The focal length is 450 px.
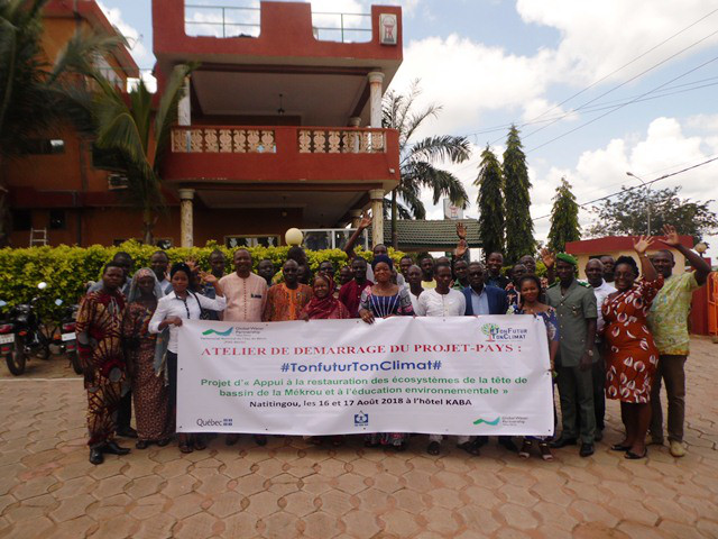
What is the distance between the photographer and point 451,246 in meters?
18.0

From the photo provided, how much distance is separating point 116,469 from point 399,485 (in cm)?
214

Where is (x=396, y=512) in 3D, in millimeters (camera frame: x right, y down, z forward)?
(236, 1523, 2797)

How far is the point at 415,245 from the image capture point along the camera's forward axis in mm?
18078

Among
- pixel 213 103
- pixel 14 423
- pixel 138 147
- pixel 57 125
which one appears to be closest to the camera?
pixel 14 423

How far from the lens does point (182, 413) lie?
3.66 m

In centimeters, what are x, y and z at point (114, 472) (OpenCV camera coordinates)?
(-182, 151, 334)

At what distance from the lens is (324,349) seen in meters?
3.67

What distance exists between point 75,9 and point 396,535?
1478 centimetres

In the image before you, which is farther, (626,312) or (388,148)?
(388,148)

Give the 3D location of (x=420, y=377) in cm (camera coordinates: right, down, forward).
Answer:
(49, 88, 361)

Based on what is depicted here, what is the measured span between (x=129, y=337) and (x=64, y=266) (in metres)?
4.56

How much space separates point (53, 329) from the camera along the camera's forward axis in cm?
738

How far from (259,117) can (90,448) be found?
1160cm

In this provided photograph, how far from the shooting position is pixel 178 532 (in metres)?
2.61

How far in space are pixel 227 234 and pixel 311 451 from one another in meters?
10.6

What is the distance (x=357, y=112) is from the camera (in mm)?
13266

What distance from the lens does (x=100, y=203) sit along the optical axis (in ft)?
40.0

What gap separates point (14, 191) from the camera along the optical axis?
1190cm

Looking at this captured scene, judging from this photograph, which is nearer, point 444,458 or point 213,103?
point 444,458

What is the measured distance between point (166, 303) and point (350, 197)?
916 cm

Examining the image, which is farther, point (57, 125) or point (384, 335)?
point (57, 125)

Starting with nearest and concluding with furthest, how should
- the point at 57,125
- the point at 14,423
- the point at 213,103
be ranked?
the point at 14,423, the point at 57,125, the point at 213,103
